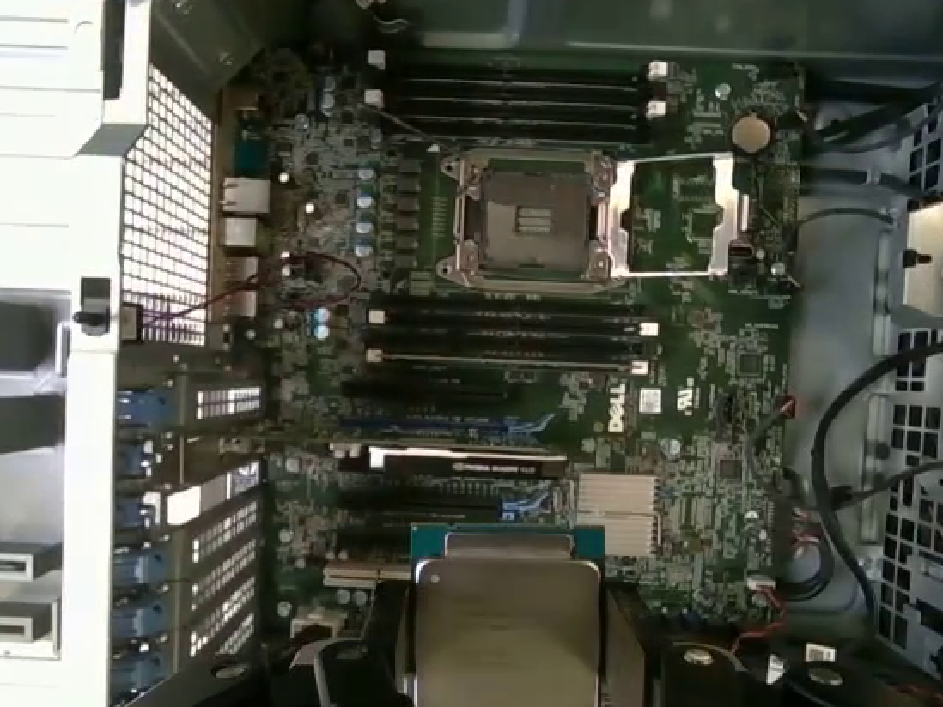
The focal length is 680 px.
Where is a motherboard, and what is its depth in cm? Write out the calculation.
Location: (528, 287)
Endpoints: (251, 341), (787, 341)
Apparent size = 787 - 251 = 536 px
Physical size ~ 29.4 cm
Depth = focal length * physical size / apparent size = 680 * 29.4 / 536 = 37.3 cm
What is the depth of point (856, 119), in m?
0.378
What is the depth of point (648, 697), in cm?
11.7
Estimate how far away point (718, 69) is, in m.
0.366
